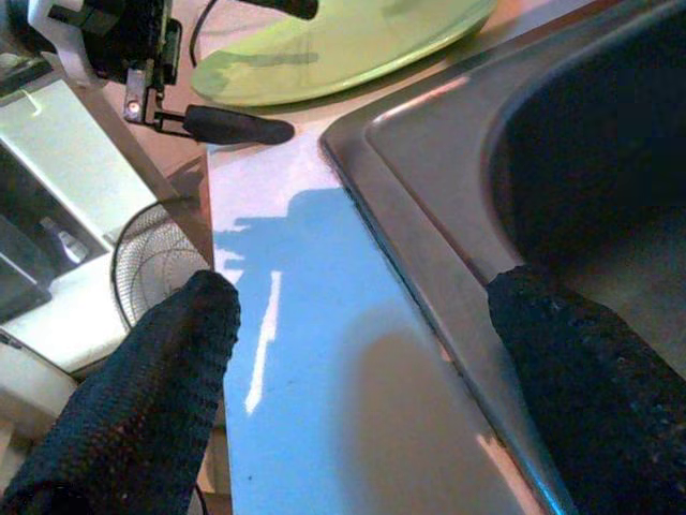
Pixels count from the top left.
Between the spot at 102,55 and the spot at 490,325, the one more in the foreground is the spot at 490,325.
Looking through the camera, the spot at 479,424 is about 101 mm away.
The spot at 533,292 is at a depth of 85 mm.
By my estimate, the spot at 367,274 is 151 mm from the camera.
From where the picture was taken, the spot at 386,440 is about 108 mm away.
The camera sees the spot at 368,84 at a depth of 261 mm.
Straight-line distance, the spot at 368,84 to the spot at 490,325: 191 mm.
